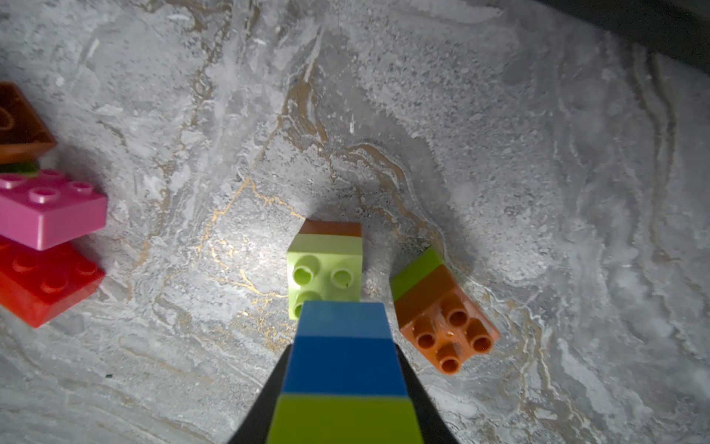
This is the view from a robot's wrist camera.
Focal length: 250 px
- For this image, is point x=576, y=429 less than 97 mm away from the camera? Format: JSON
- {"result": false}
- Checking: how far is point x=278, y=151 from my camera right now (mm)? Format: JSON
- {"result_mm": 129}
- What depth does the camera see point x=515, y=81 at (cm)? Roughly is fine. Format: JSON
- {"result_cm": 11}
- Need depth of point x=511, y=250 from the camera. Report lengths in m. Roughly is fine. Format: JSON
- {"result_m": 0.14}
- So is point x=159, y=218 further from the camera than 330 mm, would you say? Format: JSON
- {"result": false}
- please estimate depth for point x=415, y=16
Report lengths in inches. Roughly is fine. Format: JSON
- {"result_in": 4}
